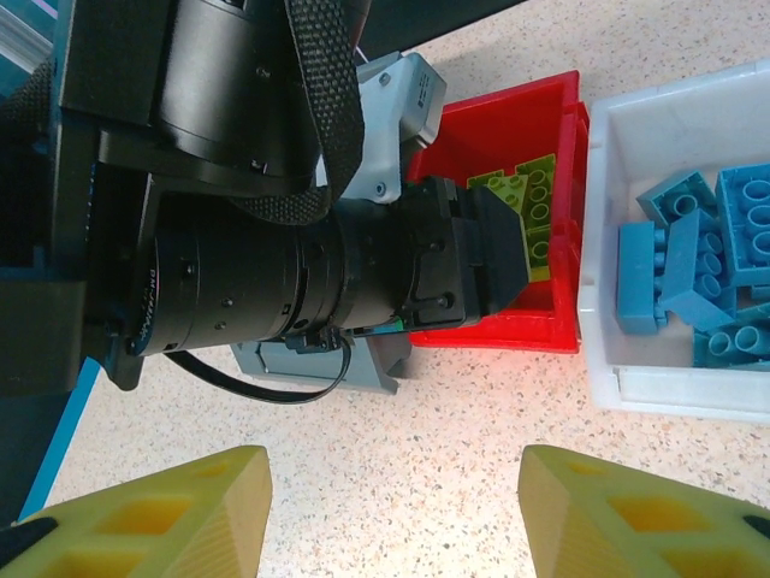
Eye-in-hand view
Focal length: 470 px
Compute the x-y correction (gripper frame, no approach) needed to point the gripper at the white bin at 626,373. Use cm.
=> right by 12.5 cm, then down by 7.6 cm
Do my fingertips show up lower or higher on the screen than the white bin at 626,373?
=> lower
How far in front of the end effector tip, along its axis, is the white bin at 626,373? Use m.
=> approx. 0.136 m
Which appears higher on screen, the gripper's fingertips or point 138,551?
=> the gripper's fingertips
